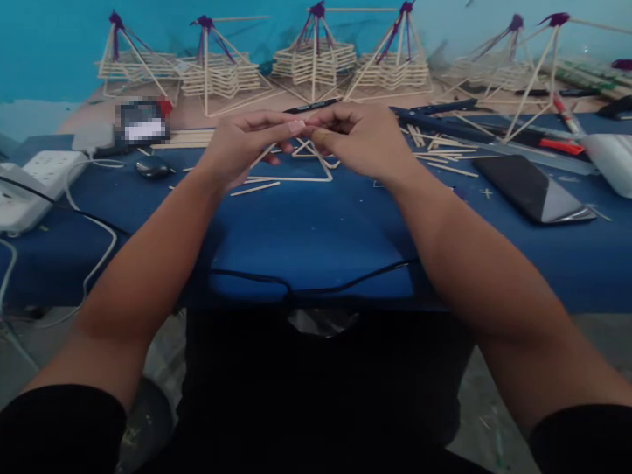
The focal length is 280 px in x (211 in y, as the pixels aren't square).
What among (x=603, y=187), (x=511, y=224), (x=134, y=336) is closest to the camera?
(x=134, y=336)

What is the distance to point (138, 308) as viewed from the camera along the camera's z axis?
0.861ft

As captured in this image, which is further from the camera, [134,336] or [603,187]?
[603,187]

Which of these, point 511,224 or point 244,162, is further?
point 511,224

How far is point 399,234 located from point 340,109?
20.1 cm

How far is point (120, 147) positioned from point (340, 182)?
38.8 centimetres

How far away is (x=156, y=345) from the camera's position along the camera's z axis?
1.001 meters

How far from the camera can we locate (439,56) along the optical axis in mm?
660

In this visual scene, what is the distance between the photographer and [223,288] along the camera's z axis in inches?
14.06

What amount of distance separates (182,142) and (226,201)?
21.0cm

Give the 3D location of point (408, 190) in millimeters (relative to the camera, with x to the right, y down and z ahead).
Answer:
(89, -61, 292)

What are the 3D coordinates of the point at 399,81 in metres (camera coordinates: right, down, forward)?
(0.158, -0.397, 0.539)

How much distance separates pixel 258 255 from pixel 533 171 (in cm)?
43.3

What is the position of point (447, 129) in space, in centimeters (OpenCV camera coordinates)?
(21.5, -23.9, 48.8)

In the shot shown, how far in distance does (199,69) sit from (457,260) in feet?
1.971

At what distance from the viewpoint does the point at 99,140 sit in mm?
420

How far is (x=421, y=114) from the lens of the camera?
1.654 ft

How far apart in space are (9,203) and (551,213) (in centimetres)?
71.3

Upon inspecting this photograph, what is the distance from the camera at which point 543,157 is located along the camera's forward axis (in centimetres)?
47.8

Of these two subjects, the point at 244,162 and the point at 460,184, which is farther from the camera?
the point at 460,184

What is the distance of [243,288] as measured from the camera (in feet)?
1.175

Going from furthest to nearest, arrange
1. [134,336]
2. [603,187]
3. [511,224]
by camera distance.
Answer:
1. [603,187]
2. [511,224]
3. [134,336]

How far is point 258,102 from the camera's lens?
536mm
